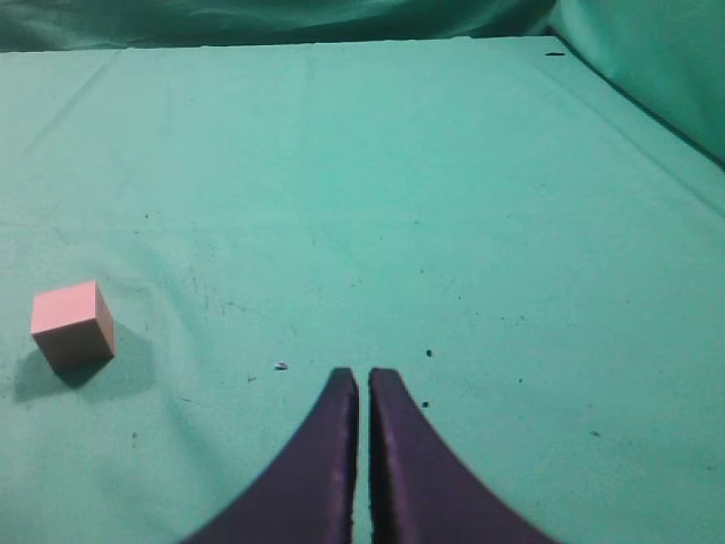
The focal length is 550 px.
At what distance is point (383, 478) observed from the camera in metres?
0.082

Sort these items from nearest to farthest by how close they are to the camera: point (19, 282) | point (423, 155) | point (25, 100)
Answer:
point (19, 282) → point (423, 155) → point (25, 100)

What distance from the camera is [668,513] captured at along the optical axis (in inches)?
8.16

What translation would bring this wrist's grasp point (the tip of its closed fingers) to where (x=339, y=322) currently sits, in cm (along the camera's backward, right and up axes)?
(-16.7, -1.2, -1.1)

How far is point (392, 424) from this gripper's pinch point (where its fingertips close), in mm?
31

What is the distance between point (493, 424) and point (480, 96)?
0.316m

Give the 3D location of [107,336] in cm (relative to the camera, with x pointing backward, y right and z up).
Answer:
(-27.5, -12.7, -4.2)

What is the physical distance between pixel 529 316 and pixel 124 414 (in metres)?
0.200

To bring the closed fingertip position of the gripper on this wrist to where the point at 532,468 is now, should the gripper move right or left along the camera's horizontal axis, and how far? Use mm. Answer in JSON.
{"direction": "right", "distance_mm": 68}

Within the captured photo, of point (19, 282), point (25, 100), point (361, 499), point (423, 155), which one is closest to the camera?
point (361, 499)

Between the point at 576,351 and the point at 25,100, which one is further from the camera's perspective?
the point at 25,100

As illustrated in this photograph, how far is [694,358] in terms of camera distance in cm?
26.0

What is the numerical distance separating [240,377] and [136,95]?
1.145ft

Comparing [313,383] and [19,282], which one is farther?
[19,282]

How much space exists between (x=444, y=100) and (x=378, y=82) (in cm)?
7.0

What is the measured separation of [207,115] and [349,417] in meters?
0.430

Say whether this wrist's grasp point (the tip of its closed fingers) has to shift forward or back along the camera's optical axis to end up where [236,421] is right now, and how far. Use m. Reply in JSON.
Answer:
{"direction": "forward", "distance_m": 0.127}

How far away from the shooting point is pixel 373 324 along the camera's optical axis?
286 mm

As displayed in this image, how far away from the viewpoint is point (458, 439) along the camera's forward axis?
23.5cm

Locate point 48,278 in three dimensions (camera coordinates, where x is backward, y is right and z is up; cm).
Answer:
(-32.8, -18.5, -1.6)

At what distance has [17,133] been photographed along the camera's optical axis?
467 mm

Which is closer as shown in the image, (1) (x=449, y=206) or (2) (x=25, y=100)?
(1) (x=449, y=206)

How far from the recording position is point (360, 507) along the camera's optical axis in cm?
21.6

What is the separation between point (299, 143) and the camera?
432 millimetres

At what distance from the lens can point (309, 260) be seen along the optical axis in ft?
1.075

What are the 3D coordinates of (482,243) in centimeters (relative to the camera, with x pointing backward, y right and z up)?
(-33.0, 7.0, 0.5)

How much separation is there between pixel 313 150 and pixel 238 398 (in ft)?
0.727
